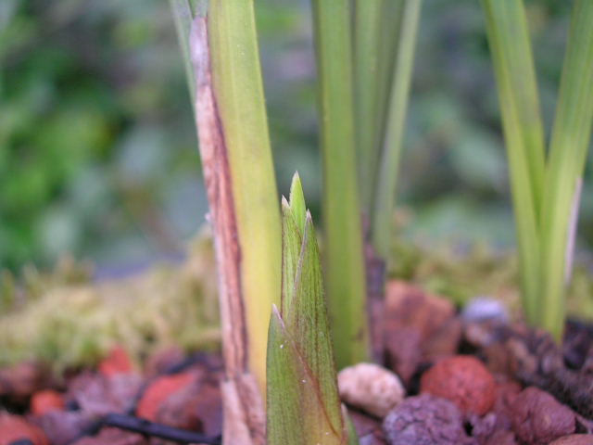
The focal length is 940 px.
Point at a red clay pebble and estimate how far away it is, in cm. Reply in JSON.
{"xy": [461, 384], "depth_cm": 16.2}
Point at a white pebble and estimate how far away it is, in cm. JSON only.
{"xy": [371, 388], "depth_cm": 16.1}
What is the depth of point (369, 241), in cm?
17.0
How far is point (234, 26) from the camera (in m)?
0.142
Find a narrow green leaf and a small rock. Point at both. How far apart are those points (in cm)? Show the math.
Narrow green leaf: pixel (315, 326), depth ≈ 13.5 cm
Small rock: pixel (417, 327), depth ≈ 19.7 cm
Gap in the image plane ≈ 2.4 cm
Depth gap = 19.7 − 13.5 = 6.2 cm
Total distance = √(gap in the image plane² + depth gap²) = √(2.4² + 6.2²) = 6.6 cm
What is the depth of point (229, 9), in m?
0.141
